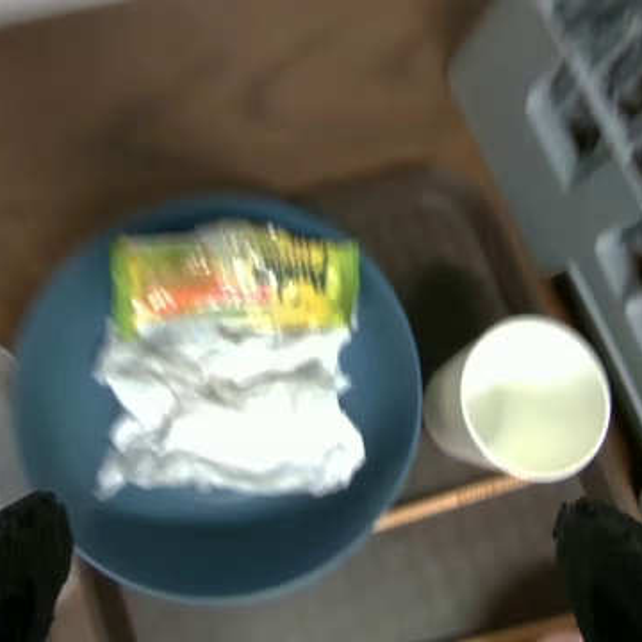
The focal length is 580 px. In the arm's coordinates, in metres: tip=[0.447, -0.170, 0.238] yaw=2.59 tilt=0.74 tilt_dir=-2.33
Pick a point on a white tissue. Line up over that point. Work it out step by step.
White tissue: pixel (234, 425)
Going straight down, the gripper lands at: (232, 491)
Error right in the picture ~ -0.001 m
Error up in the picture ~ 0.034 m
Picture right, in the arm's axes = (cos(yaw), sin(yaw)) = (cos(2.59), sin(2.59)) = (-0.852, 0.524)
Picture up, in the arm's axes = (-sin(yaw), cos(yaw)) = (-0.524, -0.852)
Move = error right * picture right + error up * picture up = -0.001 * (-0.852, 0.524) + 0.034 * (-0.524, -0.852) = (-0.017, -0.029) m
Goal = tip + move = (0.447, -0.170) + (-0.017, -0.029) = (0.430, -0.199) m
Length of the move = sqrt((-0.017)**2 + (-0.029)**2) = 0.034 m
Lined up before moving (within 0.02 m)? 0.034 >= 0.02, so no
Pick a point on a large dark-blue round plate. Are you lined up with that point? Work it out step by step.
Large dark-blue round plate: pixel (204, 546)
Going straight down, the gripper lands at: (232, 491)
Error right in the picture ~ -0.013 m
Error up in the picture ~ -0.028 m
Picture right, in the arm's axes = (cos(yaw), sin(yaw)) = (cos(2.59), sin(2.59)) = (-0.852, 0.524)
Picture up, in the arm's axes = (-sin(yaw), cos(yaw)) = (-0.524, -0.852)
Move = error right * picture right + error up * picture up = -0.013 * (-0.852, 0.524) + (-0.028) * (-0.524, -0.852) = (0.026, 0.017) m
Goal = tip + move = (0.447, -0.170) + (0.026, 0.017) = (0.473, -0.153) m
Length of the move = sqrt(0.026**2 + 0.017**2) = 0.031 m
Lined up (within 0.02 m)? 0.031 >= 0.02, so no
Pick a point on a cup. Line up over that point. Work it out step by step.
Cup: pixel (516, 398)
Going straight down, the gripper lands at: (232, 491)
Error right in the picture ~ 0.147 m
Error up in the picture ~ 0.049 m
Picture right, in the arm's axes = (cos(yaw), sin(yaw)) = (cos(2.59), sin(2.59)) = (-0.852, 0.524)
Picture up, in the arm's axes = (-sin(yaw), cos(yaw)) = (-0.524, -0.852)
Move = error right * picture right + error up * picture up = 0.147 * (-0.852, 0.524) + 0.049 * (-0.524, -0.852) = (-0.151, 0.035) m
Goal = tip + move = (0.447, -0.170) + (-0.151, 0.035) = (0.296, -0.135) m
Length of the move = sqrt((-0.151)**2 + 0.035**2) = 0.155 m
Lined up before moving (within 0.02 m)? 0.155 >= 0.02, so no
